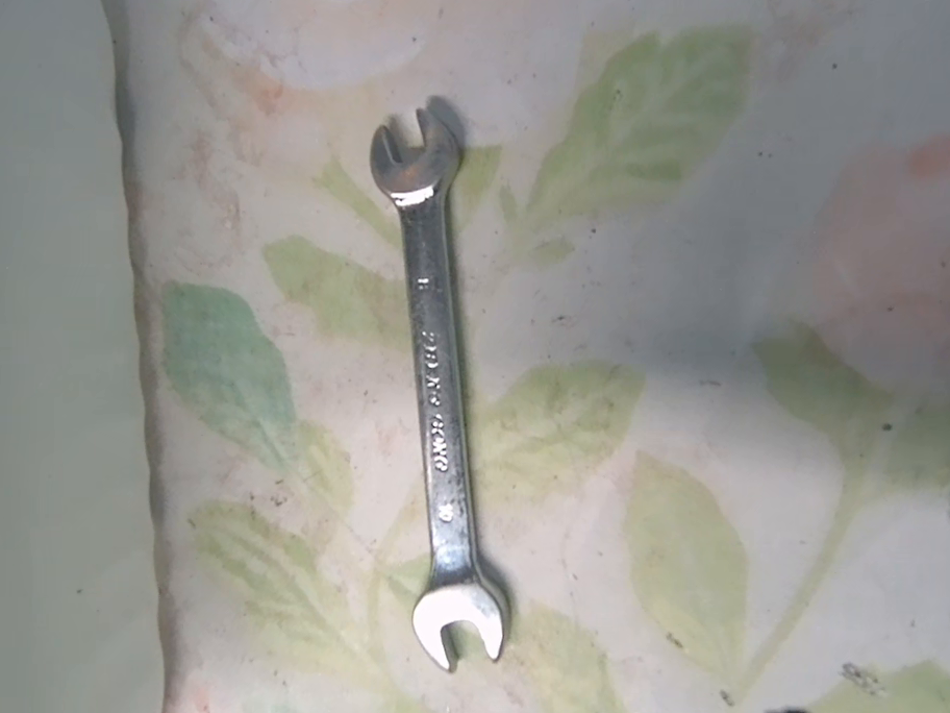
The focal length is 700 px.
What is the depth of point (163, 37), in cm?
17.6
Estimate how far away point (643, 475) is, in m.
0.16
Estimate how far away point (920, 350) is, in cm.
14.5
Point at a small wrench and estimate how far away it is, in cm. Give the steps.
Location: (416, 176)
Edges: (417, 153), (460, 623)
Apparent span = √((460 − 417)² + (623 − 153)²) = 472 px
True span ≈ 10.4 cm
Depth = focal length × true span / apparent span = 700 × 10.4 / 472 = 15.4 cm
